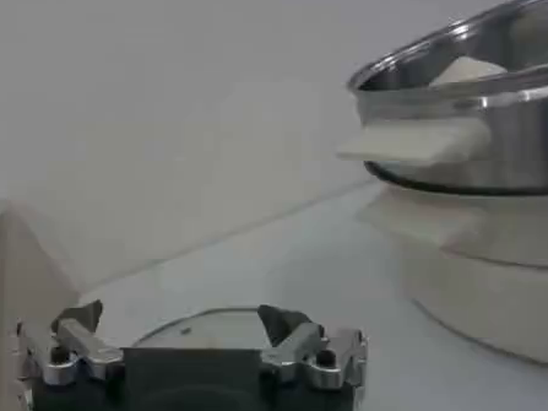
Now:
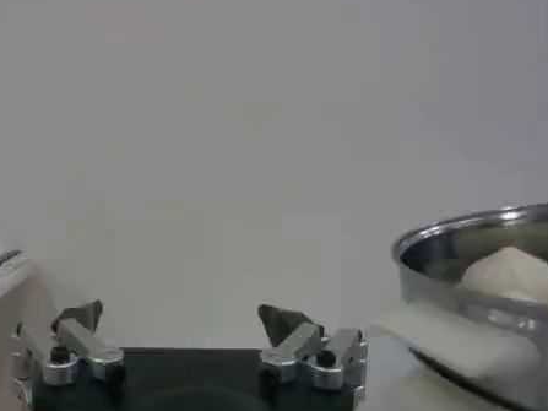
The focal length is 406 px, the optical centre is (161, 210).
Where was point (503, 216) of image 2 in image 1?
[454, 31]
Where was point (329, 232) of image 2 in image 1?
[289, 100]
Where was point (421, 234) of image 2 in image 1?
[375, 67]
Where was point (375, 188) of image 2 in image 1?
[328, 43]
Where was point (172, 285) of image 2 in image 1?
[146, 189]
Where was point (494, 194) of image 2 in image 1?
[446, 23]
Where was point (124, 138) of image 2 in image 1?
[60, 46]
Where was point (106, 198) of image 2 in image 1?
[58, 116]
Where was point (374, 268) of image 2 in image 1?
[339, 126]
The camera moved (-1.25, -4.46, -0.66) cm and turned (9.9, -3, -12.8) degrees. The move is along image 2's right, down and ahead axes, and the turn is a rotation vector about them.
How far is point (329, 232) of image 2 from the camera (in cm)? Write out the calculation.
In image 1: (289, 100)
Lens distortion: small
With the camera's turn undone = (289, 100) rotated by (-9.9, 3, 12.8) degrees = (323, 204)
Disparity in y = 204 - 232 = -28 px
Pixels from centre = 204 - 210 = -6 px
Depth = (focal length × move down - pixels from centre × move ahead) / disparity = (406 × (-4.46) - (-6) × (-0.66)) / (-28) = (-1810.76 - 3.96) / (-28) = -1814.72 / (-28) = 64.8 cm
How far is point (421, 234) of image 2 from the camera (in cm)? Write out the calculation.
In image 1: (375, 67)
Lens distortion: small
With the camera's turn undone = (375, 67) rotated by (-9.9, 3, 12.8) degrees = (414, 190)
Disparity in y = 190 - 234 = -44 px
Pixels from centre = 190 - 210 = -20 px
Depth = (focal length × move down - pixels from centre × move ahead) / disparity = (406 × (-4.46) - (-20) × (-0.66)) / (-44) = (-1810.76 - 13.2) / (-44) = -1823.96 / (-44) = 41.5 cm
